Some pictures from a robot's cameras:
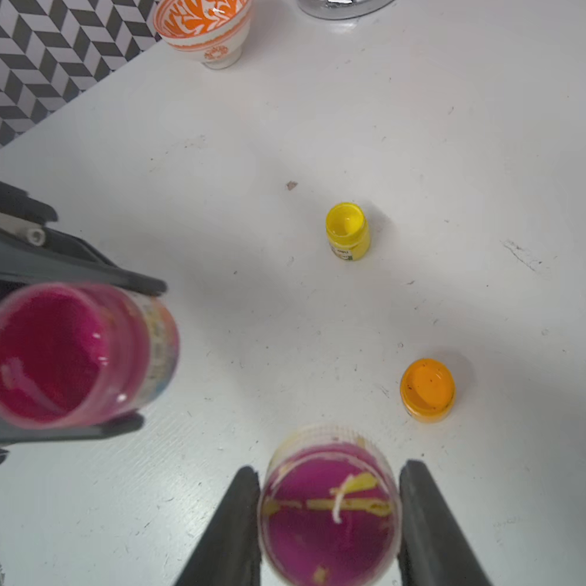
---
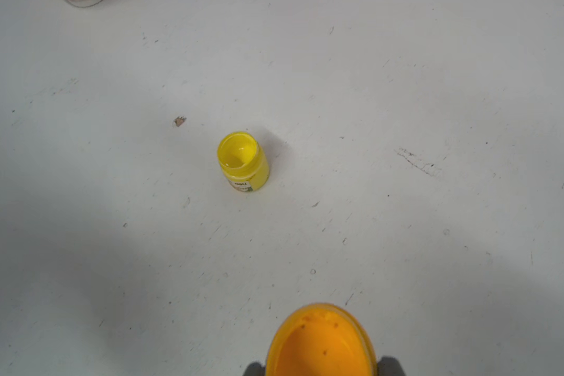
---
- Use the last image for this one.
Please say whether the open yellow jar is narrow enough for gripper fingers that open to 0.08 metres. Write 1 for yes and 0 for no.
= 1
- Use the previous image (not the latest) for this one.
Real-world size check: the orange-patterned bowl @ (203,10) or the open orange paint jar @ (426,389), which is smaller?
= open orange paint jar
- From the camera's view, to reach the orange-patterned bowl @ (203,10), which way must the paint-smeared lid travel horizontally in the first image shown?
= left
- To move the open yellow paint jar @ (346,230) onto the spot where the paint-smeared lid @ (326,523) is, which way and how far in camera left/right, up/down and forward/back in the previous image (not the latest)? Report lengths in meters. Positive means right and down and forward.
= [-0.027, +0.079, -0.221]
